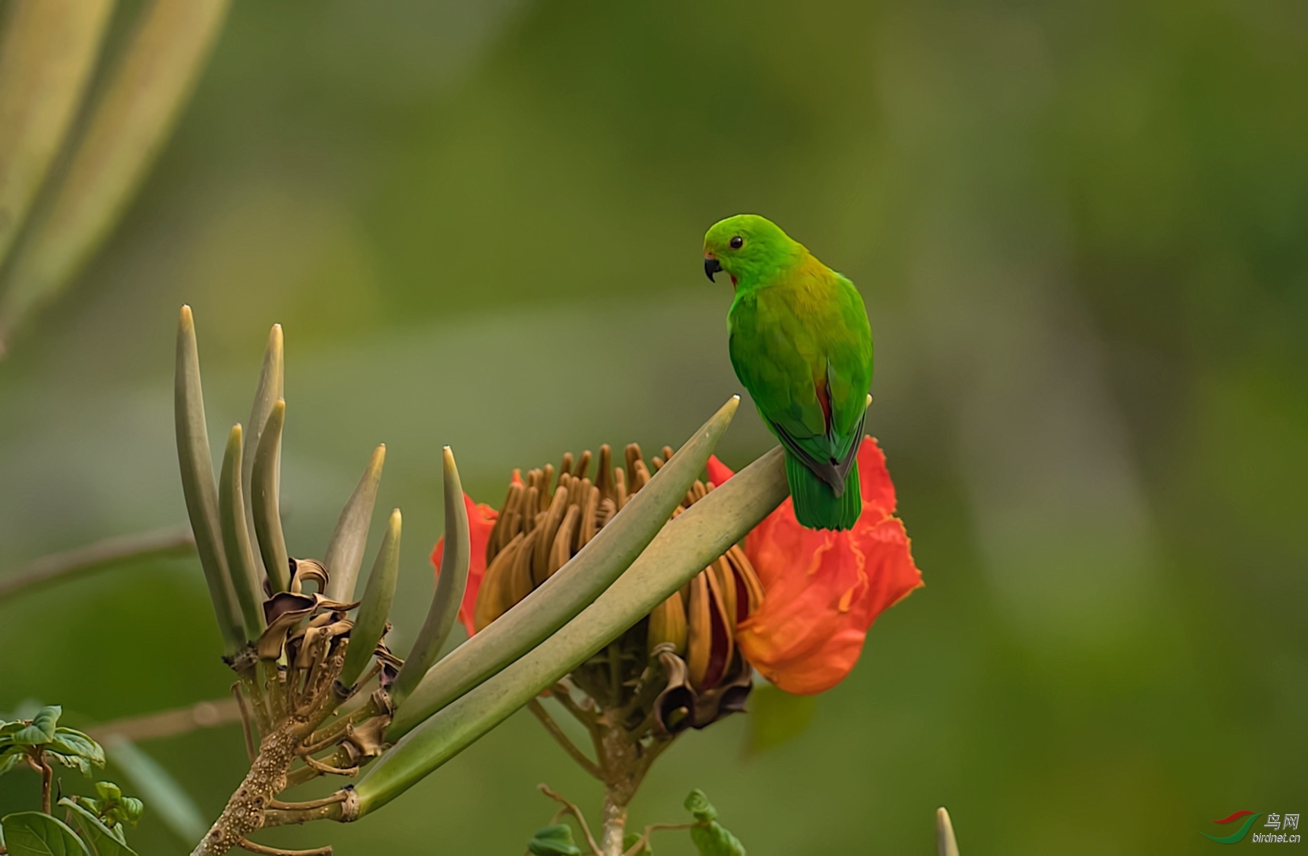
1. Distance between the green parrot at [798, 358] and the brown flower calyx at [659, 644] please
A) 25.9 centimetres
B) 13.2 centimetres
B) 13.2 centimetres
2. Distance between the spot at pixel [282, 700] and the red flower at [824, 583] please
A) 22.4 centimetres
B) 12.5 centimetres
A) 22.4 centimetres
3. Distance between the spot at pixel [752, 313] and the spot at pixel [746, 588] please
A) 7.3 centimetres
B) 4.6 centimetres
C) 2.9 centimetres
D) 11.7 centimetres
D) 11.7 centimetres
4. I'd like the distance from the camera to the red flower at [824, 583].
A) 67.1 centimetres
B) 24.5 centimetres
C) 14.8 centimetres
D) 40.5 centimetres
A) 67.1 centimetres
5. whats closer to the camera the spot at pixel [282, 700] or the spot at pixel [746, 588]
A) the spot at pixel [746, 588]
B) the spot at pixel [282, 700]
B) the spot at pixel [282, 700]
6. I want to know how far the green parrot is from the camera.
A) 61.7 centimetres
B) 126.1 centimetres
A) 61.7 centimetres
